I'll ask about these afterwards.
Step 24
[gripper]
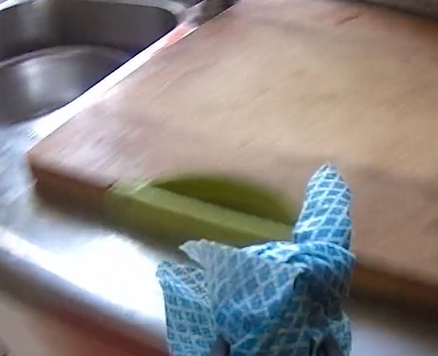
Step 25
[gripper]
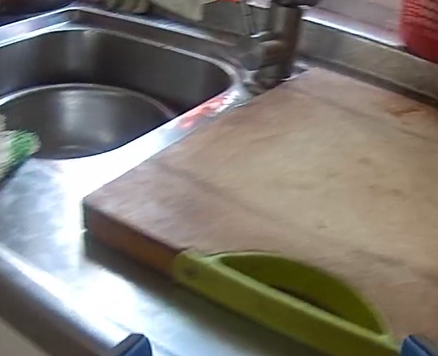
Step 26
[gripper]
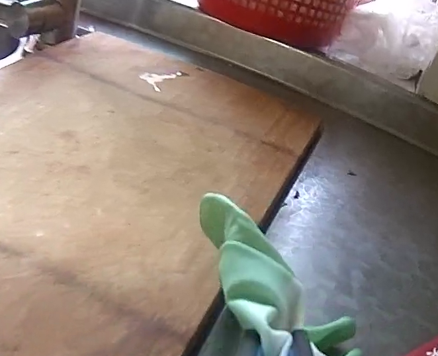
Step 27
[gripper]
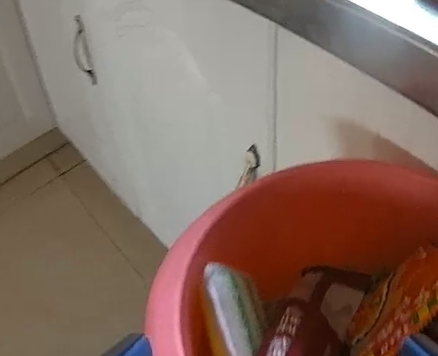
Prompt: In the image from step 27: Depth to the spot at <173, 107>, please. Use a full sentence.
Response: Judging by eye, the spot at <173, 107> is 0.568 m from the camera.

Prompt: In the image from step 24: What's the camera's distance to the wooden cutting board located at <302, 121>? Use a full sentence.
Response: The distance from the camera to the wooden cutting board located at <302, 121> is 0.313 m.

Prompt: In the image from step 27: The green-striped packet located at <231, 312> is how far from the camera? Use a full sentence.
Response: The camera sees the green-striped packet located at <231, 312> at a depth of 0.255 m.

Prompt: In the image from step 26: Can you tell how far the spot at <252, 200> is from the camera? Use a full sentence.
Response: From where the picture was taken, the spot at <252, 200> is about 0.322 m away.

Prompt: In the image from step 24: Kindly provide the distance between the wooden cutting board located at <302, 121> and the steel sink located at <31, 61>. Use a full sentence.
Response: The vector from the wooden cutting board located at <302, 121> to the steel sink located at <31, 61> has a length of 0.499 m.

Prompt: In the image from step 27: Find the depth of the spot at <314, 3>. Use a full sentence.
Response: The camera is separated from the spot at <314, 3> by 0.273 m.

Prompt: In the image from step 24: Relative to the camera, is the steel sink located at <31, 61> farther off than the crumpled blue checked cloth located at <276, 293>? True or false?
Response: true

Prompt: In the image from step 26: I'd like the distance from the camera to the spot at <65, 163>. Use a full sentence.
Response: The spot at <65, 163> lies at roughly 0.305 m from the camera.

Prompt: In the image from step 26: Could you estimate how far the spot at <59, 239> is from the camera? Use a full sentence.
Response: From where the picture was taken, the spot at <59, 239> is about 0.248 m away.

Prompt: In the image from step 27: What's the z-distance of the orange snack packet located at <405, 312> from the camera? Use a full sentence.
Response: The orange snack packet located at <405, 312> sits 0.236 m from the camera.

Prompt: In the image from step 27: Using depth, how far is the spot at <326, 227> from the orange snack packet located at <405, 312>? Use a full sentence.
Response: The Euclidean distance from the spot at <326, 227> to the orange snack packet located at <405, 312> measures 0.091 m.

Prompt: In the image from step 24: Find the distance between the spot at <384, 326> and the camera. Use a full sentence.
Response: From the lens, the spot at <384, 326> is about 0.209 m away.

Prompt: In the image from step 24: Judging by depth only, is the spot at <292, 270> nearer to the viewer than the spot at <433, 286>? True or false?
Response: true

